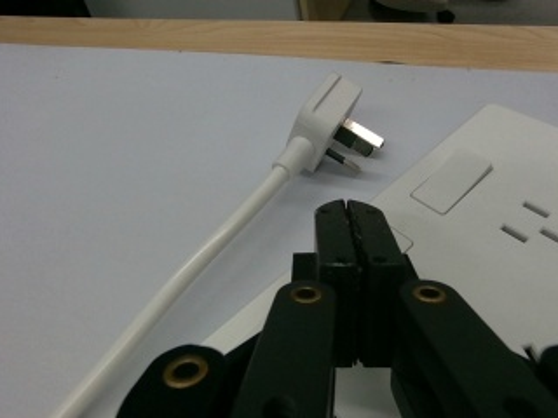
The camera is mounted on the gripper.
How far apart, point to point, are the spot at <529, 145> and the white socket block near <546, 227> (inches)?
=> Straight line: 1.5 in.
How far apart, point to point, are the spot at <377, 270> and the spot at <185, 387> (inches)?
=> Straight line: 1.5 in.
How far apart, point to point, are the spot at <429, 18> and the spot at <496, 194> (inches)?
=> Straight line: 65.9 in.
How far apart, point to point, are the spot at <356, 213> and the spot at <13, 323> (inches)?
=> Straight line: 5.7 in.
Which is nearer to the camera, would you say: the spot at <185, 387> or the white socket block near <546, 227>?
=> The spot at <185, 387>, I think.
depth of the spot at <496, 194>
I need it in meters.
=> It's 0.119 m away.
